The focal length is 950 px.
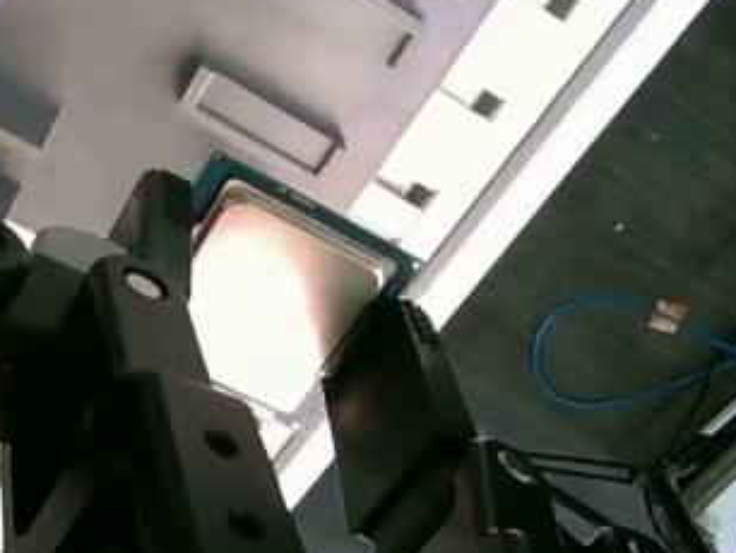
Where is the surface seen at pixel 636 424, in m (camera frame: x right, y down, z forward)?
(0.403, 0.228, 1.523)

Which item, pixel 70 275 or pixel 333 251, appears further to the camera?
pixel 333 251

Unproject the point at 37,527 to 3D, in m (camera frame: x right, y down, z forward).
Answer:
(-0.035, 0.027, 0.095)

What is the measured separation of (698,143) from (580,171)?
0.486 ft

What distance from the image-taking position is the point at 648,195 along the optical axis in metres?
1.344

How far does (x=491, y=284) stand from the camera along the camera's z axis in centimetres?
137.9

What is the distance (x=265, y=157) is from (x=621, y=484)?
1229mm

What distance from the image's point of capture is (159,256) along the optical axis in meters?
0.122

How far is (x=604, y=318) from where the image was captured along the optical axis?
4.682 ft

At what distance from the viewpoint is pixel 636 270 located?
139.6 centimetres

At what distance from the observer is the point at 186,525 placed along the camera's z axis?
0.074 metres

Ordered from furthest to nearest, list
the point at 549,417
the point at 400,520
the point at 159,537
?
the point at 549,417, the point at 400,520, the point at 159,537

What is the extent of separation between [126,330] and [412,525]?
0.050m

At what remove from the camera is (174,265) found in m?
0.122

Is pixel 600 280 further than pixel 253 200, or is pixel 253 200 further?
pixel 600 280

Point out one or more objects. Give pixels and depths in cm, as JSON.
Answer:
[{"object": "cpu", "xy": [270, 282], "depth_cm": 14.8}]

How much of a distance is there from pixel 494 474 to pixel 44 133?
23.0 centimetres

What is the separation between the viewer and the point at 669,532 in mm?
1324
